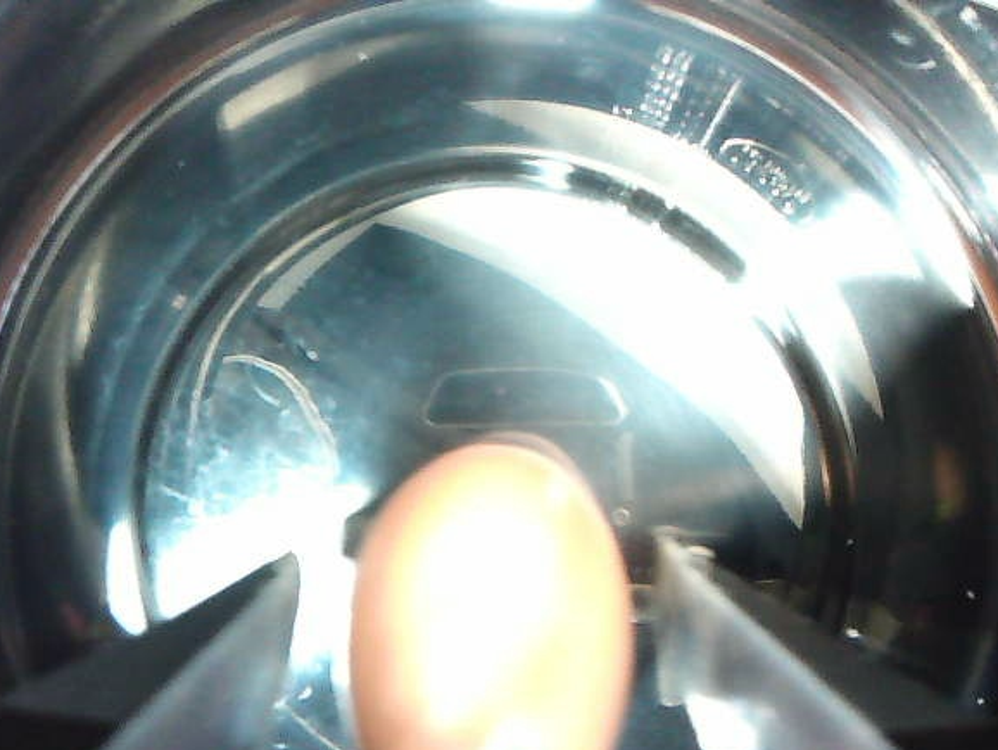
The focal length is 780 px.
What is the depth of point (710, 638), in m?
0.107
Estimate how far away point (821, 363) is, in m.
0.139
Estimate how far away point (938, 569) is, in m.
0.130
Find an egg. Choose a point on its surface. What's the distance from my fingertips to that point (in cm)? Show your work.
Where the fingertips would meet: at (498, 562), depth ≈ 13.4 cm
Egg: at (489, 633), depth ≈ 9.8 cm
Forward = object depth - fingertip depth = 9.8 - 13.4 = -3.6 cm
Right of the fingertips ≈ -0.1 cm
Down from the fingertips ≈ 0.2 cm
Straight-line distance = sqrt(forward^2 + right^2 + down^2) = sqrt((-3.6)^2 + (-0.1)^2 + 0.2^2) = 3.6 cm
